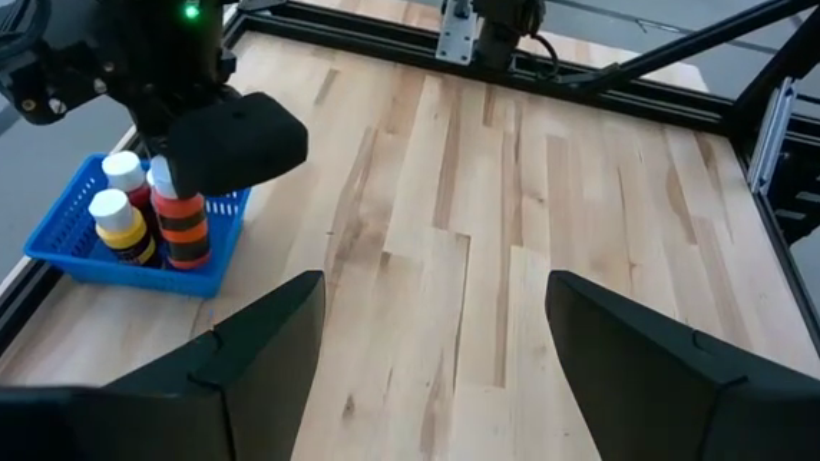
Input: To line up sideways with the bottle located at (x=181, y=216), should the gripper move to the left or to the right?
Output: Left
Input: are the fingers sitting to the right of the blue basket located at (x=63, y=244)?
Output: Yes
